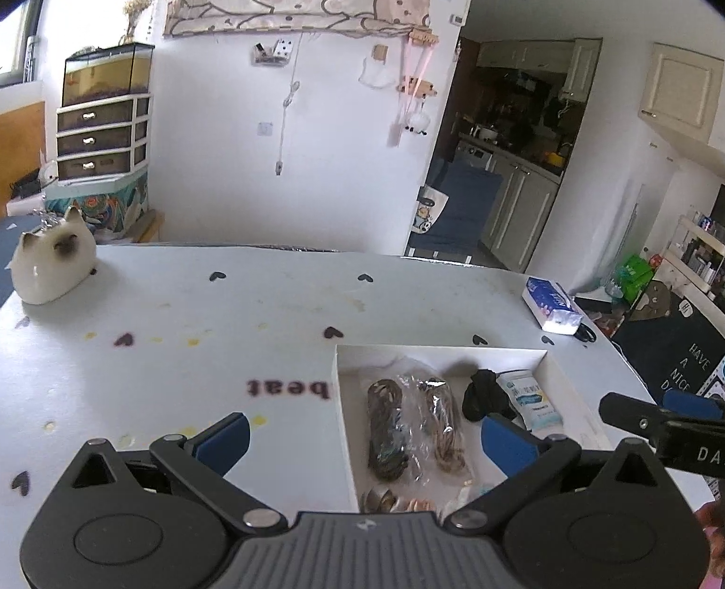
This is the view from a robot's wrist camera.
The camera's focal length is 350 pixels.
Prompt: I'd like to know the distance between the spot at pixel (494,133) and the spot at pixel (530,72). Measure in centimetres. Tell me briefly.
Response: Approximately 70 centimeters.

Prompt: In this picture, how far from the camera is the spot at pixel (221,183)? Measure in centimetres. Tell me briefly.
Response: Approximately 128 centimeters.

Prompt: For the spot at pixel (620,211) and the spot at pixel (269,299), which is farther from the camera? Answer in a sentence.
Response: The spot at pixel (620,211) is further away.

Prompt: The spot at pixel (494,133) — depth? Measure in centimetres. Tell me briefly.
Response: Approximately 279 centimeters.

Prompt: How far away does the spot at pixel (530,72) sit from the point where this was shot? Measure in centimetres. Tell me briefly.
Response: About 225 centimeters from the camera.

